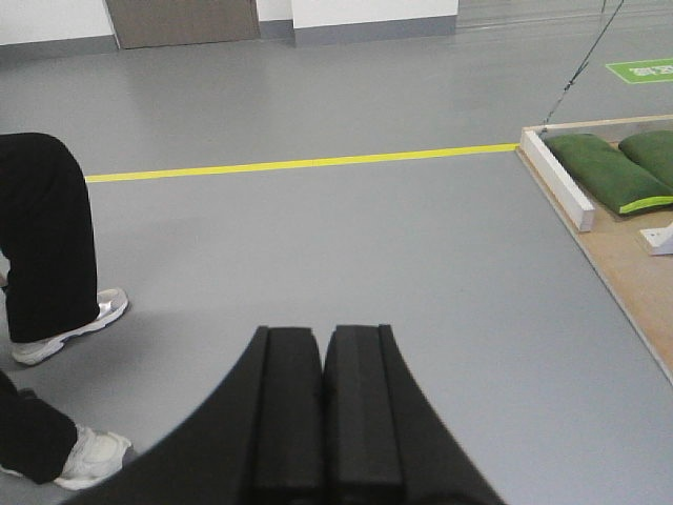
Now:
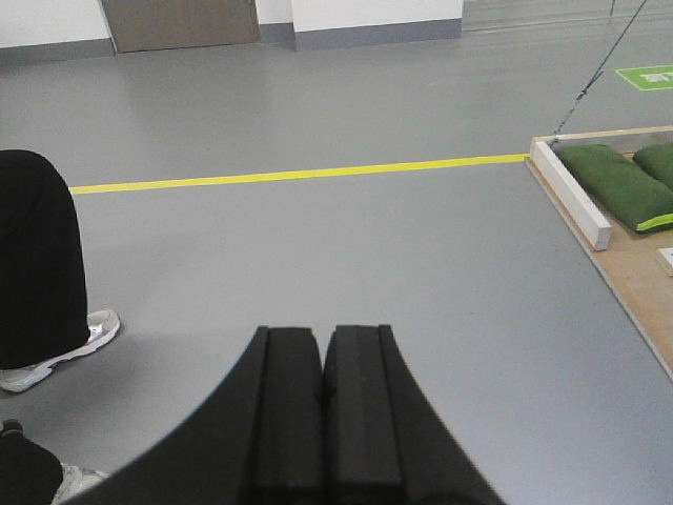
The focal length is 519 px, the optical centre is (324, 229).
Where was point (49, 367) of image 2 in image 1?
[61, 341]
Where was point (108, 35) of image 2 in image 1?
[112, 32]
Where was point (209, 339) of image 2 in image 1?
[213, 315]
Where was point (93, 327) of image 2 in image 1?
[102, 304]
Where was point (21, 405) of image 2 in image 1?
[35, 376]
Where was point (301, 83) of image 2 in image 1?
[300, 78]
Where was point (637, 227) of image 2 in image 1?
[620, 210]
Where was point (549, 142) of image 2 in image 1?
[538, 132]
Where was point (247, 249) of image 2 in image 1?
[249, 234]
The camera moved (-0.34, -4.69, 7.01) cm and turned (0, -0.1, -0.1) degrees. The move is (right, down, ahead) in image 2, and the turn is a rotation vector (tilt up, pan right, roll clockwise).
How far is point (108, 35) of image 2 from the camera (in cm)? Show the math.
Match in image 1: (112, 32)
Lens distortion: small
Without the rotation = (112, 32) rotated by (0, 0.1, 0.1) degrees = (113, 32)
Parallax in x = 113 - 108 = 5 px, too small to triangulate
Depth by eye ~ 329.7 cm
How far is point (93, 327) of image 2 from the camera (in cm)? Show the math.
Match in image 1: (102, 304)
Lens distortion: small
Without the rotation = (102, 304) rotated by (0, 0.1, 0.1) degrees = (103, 304)
Parallax in y = 304 - 327 = -23 px
Pixels from centre = 304 - 229 = 75 px
Depth = (focal length * move down - pixels from centre * move ahead) / parallax = (519 * (-4.69) - 75 * 7.01) / (-23) = (-2434.11 - 525.75) / (-23) = -2959.86 / (-23) = 128.7 cm
